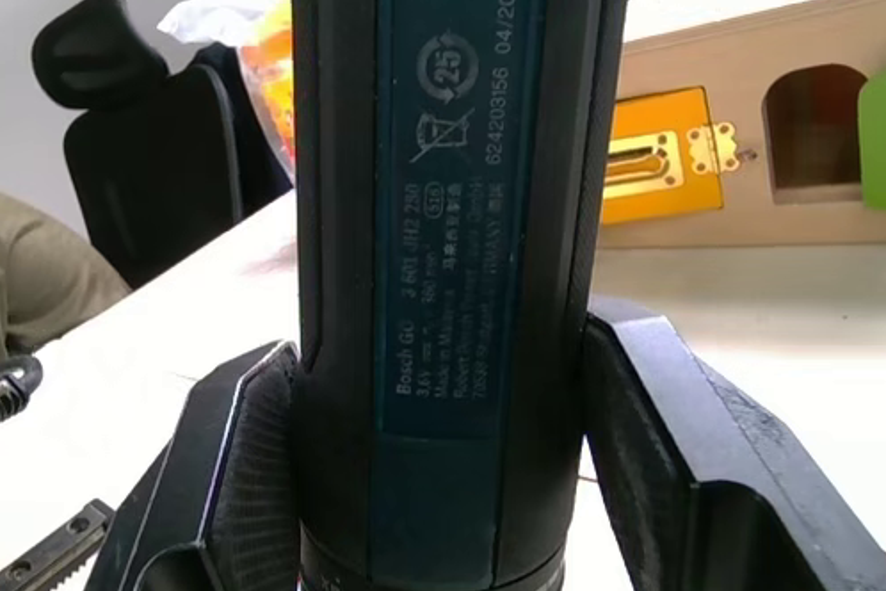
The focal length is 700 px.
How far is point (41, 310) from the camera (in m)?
0.94
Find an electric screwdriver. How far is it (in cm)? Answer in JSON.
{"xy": [459, 13], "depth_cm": 6.4}
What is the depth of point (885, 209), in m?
0.30
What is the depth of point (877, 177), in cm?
29.2
